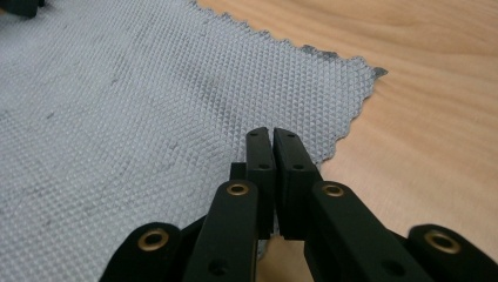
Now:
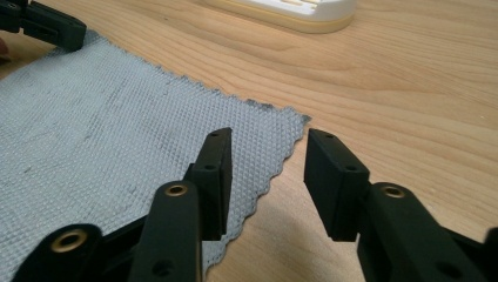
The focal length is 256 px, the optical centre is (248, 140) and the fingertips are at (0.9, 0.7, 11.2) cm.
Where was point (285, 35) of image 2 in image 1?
out of view
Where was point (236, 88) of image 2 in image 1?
[284, 34]
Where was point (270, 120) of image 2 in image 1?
[332, 73]
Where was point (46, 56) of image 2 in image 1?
out of view
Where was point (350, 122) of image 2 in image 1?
[414, 93]
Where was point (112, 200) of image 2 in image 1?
[150, 155]
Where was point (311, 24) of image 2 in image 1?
out of view
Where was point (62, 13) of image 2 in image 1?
out of view
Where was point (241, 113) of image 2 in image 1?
[296, 62]
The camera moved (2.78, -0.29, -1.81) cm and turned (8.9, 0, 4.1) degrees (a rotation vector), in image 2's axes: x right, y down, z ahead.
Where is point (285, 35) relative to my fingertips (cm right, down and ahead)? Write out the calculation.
Match in image 1: out of view, so can't triangulate
Depth ≈ 22.1 cm
Right of the camera = (x - centre x) × depth / focal length = (285 - 248) × 22.1 / 256 = 3.2 cm
Down from the camera = (y - centre y) × depth / focal length = (35 - 140) × 22.1 / 256 = -9.1 cm
From the fingertips = (right, down, depth) - fingertips = (3.2, -9.1, 22.1) - (0.9, 0.7, 11.2) = (2.3, -9.8, 10.9) cm
Between the fingers? no
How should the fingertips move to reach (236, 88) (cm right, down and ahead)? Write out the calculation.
Match in image 1: (284, 34)
Lens distortion: small
Without the rotation = (284, 34) rotated by (-8.9, 0, -4.1) degrees = (276, 76)
Shift in x = 276 - 236 = 40 px
Pixels from centre = 276 - 248 = 28 px
Depth = (focal length × move right - pixels from centre × move ahead) / shift = (256 × 2.78 - 28 × (-1.81)) / 40 = (711.68 - (-50.68)) / 40 = 762.36 / 40 = 19.1 cm
Right of the camera = (x - centre x) × depth / focal length = (236 - 248) × 19.1 / 256 = -0.9 cm
Down from the camera = (y - centre y) × depth / focal length = (88 - 140) × 19.1 / 256 = -3.9 cm
From the fingertips = (right, down, depth) - fingertips = (-0.9, -3.9, 19.1) - (0.9, 0.7, 11.2) = (-1.8, -4.6, 7.9) cm
Between the fingers? no
